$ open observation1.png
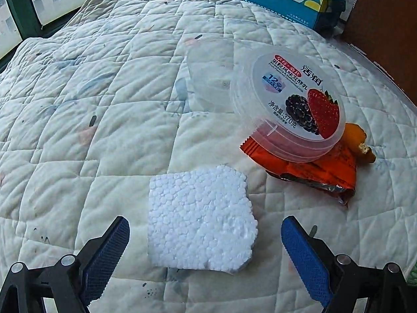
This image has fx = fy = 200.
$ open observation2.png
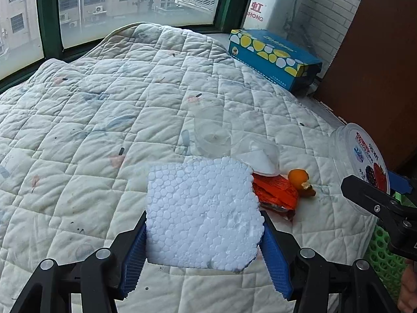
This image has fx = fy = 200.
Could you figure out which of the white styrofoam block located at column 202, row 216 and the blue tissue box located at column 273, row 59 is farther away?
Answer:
blue tissue box
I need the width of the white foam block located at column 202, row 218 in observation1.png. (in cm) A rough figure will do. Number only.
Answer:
6
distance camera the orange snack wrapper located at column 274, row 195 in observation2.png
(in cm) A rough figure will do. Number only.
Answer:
22
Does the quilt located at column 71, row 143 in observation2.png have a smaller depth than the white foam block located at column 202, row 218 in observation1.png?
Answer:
No
